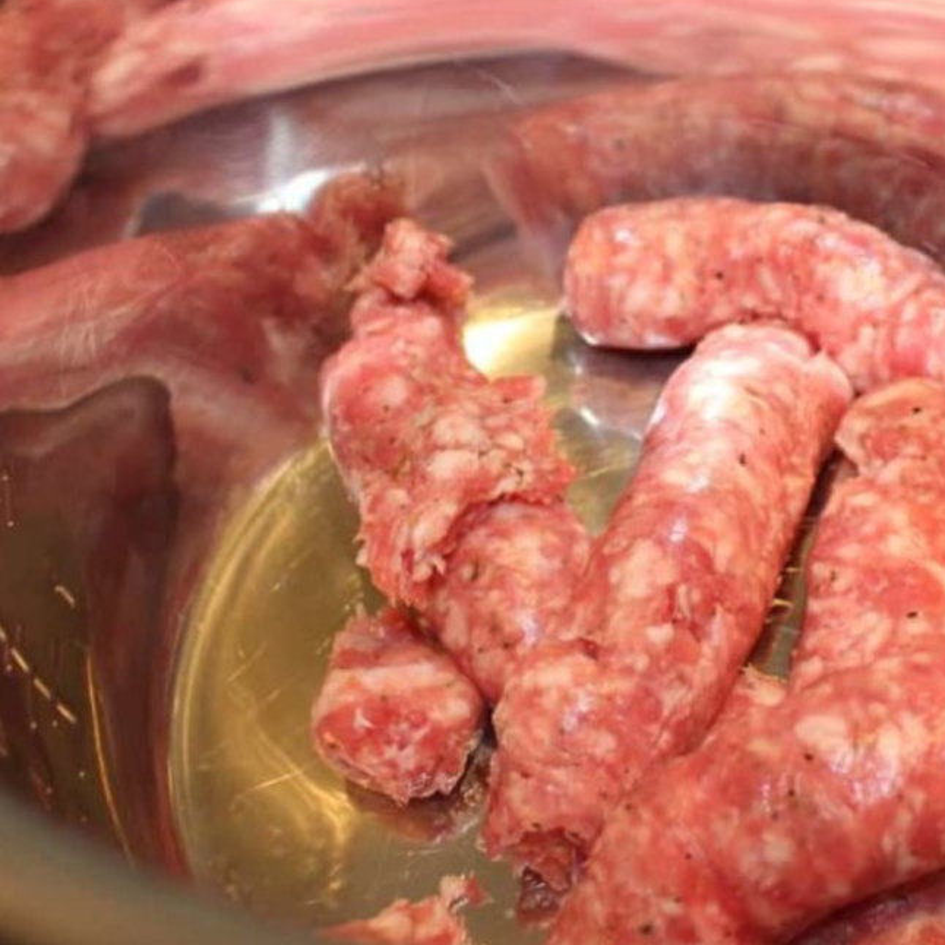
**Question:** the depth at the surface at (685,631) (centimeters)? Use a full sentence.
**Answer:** The z-distance from the camera to the surface at (685,631) is 39.4 cm.

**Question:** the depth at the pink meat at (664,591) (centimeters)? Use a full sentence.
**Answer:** The z-distance from the camera to the pink meat at (664,591) is 39.6 cm.

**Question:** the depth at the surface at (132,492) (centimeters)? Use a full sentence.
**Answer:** The z-distance from the camera to the surface at (132,492) is 45.1 cm.

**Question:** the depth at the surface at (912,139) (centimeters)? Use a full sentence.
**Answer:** The z-distance from the camera to the surface at (912,139) is 48.4 cm.

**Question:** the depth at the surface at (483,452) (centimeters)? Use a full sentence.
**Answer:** The z-distance from the camera to the surface at (483,452) is 42.2 cm.

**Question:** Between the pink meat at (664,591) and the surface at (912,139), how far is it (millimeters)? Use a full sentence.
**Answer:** The real-world distance between the surface at (912,139) and the pink meat at (664,591) is approximately 131 mm.

